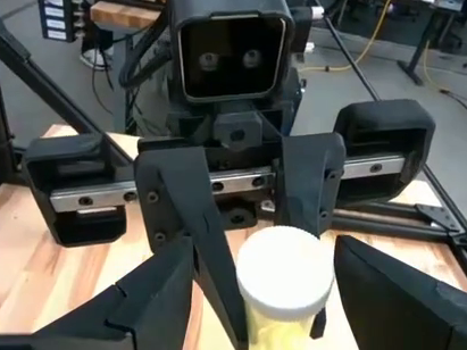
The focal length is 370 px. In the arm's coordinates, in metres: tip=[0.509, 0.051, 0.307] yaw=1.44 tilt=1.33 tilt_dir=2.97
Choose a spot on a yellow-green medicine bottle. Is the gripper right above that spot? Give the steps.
Yellow-green medicine bottle: pixel (283, 257)
Where the gripper would land: (271, 255)
Error right in the image ≈ 0.001 m
Error up in the image ≈ -0.008 m
Image right, in the arm's axes = (cos(yaw), sin(yaw)) = (cos(1.44), sin(1.44)) = (0.130, 0.991)
Image up, in the arm's axes = (-sin(yaw), cos(yaw)) = (-0.991, 0.130)
Move = error right × image right + error up × image up = 0.001 × (0.130, 0.991) + (-0.008) × (-0.991, 0.130) = (0.008, 0.000) m
Goal = tip + move = (0.509, 0.051) + (0.008, 0.000) = (0.517, 0.051) m
Length of the move = √(0.008² + 0.000²) = 0.008 m
Lined up (within 0.02 m)? 0.008 < 0.02, so yes
